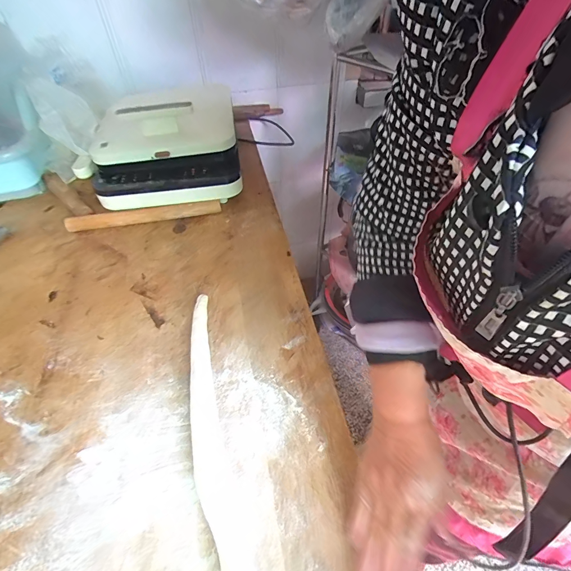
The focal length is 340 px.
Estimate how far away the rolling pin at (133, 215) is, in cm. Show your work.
Edges: (64, 225), (221, 206)
True span: about 31.3 cm
Apparent span = sqrt((221 - 64)^2 + (225 - 206)^2) = 158 px
Distance = focal length * true span / apparent span = 340 * 31.3 / 158 = 67.4 cm
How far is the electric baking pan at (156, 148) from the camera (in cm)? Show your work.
Edges: (88, 149), (238, 149)
True span: about 28.3 cm
Apparent span = 238 - 88 = 150 px
Distance = focal length * true span / apparent span = 340 * 28.3 / 150 = 64.1 cm
